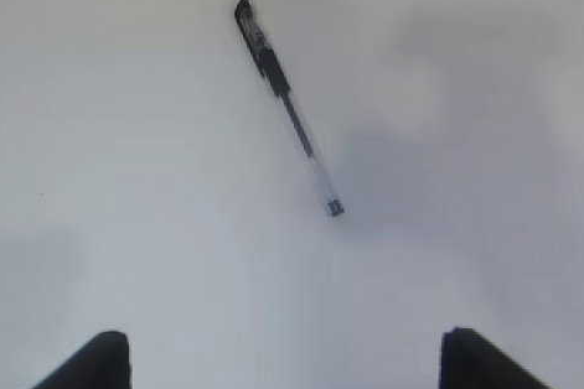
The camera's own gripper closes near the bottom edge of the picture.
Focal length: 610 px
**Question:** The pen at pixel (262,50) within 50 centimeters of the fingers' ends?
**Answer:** yes

